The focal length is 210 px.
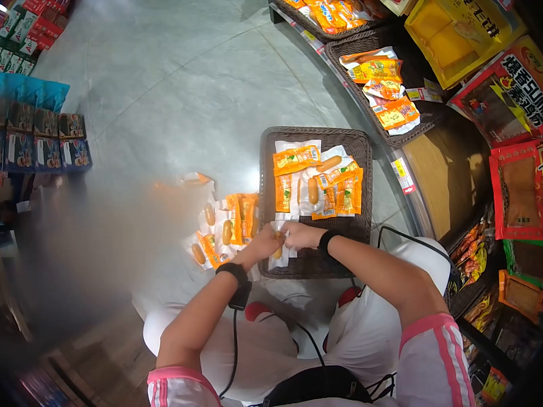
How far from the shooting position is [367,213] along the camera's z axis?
1.660 ft

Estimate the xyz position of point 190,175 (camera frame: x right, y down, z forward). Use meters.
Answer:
(-0.242, -0.082, 0.594)

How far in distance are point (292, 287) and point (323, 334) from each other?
255 mm

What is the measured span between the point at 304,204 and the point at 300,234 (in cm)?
14.0

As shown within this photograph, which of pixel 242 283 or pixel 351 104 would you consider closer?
pixel 242 283

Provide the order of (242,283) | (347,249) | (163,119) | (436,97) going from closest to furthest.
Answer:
(347,249), (242,283), (436,97), (163,119)

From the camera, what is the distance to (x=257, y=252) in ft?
1.325

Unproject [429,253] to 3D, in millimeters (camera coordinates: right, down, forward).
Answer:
(264, 87, 270)

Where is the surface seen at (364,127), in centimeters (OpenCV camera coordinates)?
(28.6, -22.6, 56.3)

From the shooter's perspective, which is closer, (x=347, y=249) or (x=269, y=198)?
(x=347, y=249)

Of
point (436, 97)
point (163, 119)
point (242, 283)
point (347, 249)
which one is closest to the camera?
point (347, 249)

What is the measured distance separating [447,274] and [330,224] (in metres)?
0.360

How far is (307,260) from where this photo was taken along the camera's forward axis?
1.860ft

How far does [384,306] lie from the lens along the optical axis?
0.292 metres

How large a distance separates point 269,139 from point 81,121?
0.843 meters

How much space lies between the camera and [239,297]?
36.6cm

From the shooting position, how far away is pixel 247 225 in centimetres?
53.1

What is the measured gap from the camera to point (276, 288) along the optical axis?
0.603 metres

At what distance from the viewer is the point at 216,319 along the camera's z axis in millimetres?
289

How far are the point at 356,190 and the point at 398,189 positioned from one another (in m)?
0.185

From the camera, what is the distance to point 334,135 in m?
0.509

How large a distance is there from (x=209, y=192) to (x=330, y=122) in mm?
410

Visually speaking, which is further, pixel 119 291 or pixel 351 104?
pixel 119 291
